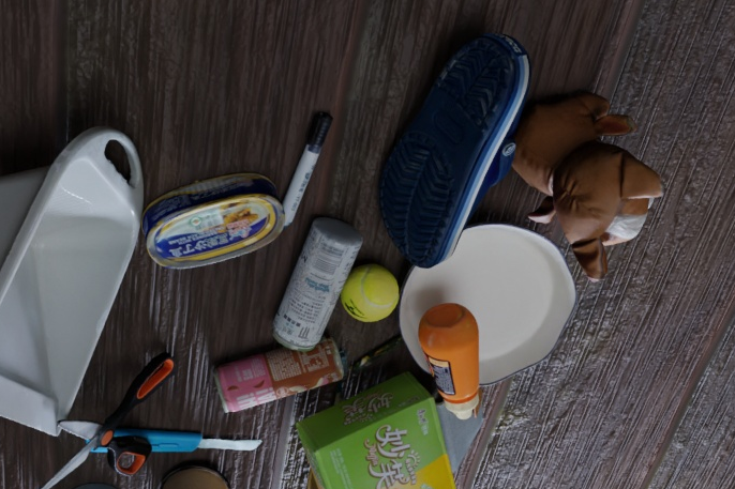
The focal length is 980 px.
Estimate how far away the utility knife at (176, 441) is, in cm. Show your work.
Edge pixels: (98, 444), (261, 444)
Physical size across the view ≈ 20.1 cm
Size in pixels = 261 − 98 = 163 px
Distance = focal length × physical size / size in pixels = 980 × 20.1 / 163 = 120.8 cm
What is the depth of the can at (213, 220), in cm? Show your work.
Edge pixels: (144, 243), (280, 201)
Physical size across the view ≈ 14.7 cm
Size in pixels = √((280 − 144)² + (243 − 201)²) = 142 px
Distance = focal length × physical size / size in pixels = 980 × 14.7 / 142 = 101.5 cm
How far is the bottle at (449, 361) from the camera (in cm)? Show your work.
Edge pixels: (456, 303), (457, 417)
Physical size across the view ≈ 13.1 cm
Size in pixels = √((457 − 456)² + (417 − 303)²) = 114 px
Distance = focal length × physical size / size in pixels = 980 × 13.1 / 114 = 112.6 cm
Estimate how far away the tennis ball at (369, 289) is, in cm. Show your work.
Edge pixels: (340, 293), (399, 293)
Physical size across the view ≈ 6.7 cm
Size in pixels = 399 − 340 = 59 px
Distance = focal length × physical size / size in pixels = 980 × 6.7 / 59 = 111.3 cm
